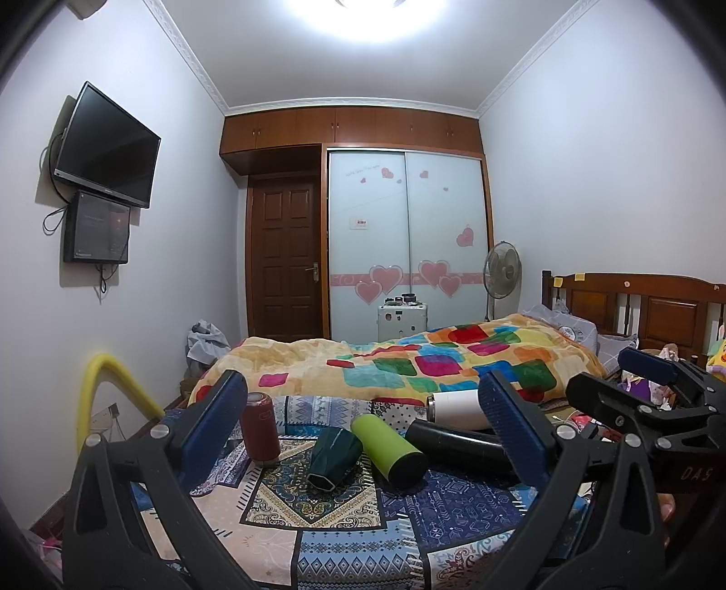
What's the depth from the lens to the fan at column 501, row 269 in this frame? Roughly 187.0 centimetres.
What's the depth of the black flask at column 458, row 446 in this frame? Roughly 35.3 centimetres.
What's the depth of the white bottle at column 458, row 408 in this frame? Roughly 45.4 centimetres.
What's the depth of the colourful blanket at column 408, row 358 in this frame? Roughly 100.2 centimetres.
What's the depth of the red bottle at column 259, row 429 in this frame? Roughly 36.8 centimetres.
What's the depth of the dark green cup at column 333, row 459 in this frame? Roughly 34.1 centimetres.
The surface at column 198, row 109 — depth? Roughly 157.2 centimetres.
